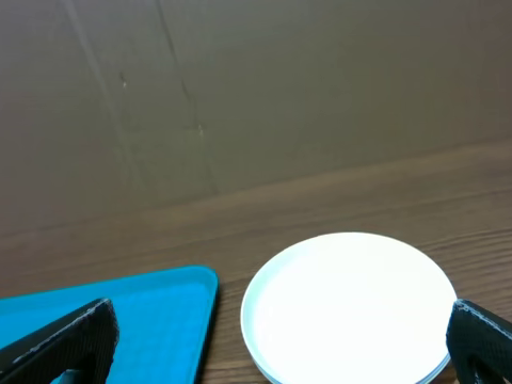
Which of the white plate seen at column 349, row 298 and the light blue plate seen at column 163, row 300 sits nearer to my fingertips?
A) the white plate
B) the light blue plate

A)

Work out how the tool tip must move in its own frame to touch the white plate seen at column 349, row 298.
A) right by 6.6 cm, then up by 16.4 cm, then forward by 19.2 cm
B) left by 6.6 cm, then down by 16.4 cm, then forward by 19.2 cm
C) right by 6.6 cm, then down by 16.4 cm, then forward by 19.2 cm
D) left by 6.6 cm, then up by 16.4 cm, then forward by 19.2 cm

C)

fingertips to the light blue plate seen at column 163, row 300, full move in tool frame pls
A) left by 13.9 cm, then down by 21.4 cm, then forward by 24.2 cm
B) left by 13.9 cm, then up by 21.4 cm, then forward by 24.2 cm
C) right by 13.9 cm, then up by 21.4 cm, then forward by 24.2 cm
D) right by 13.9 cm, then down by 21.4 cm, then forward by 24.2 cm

A)

